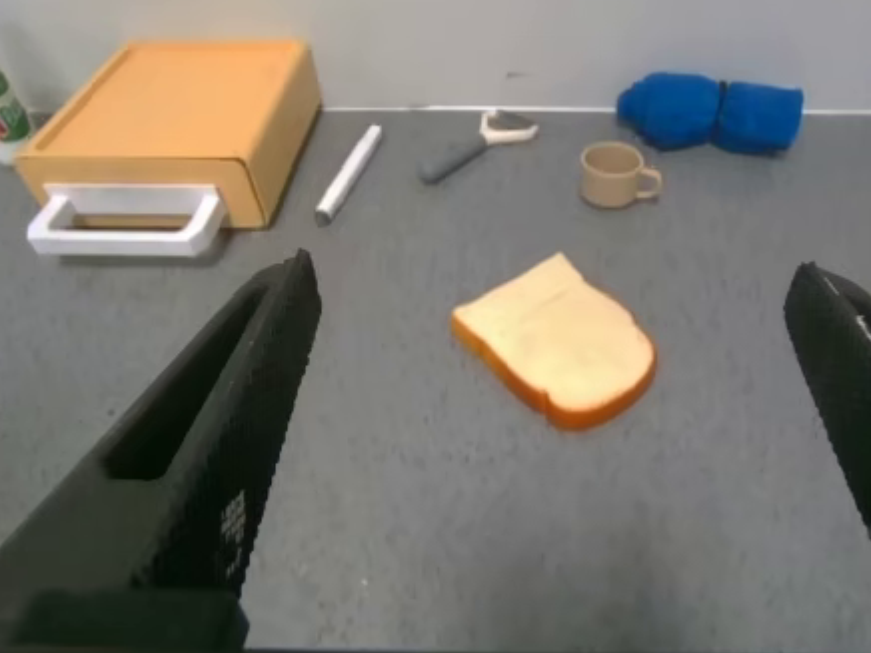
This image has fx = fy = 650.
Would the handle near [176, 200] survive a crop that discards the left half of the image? no
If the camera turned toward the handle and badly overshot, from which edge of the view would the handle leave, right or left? right
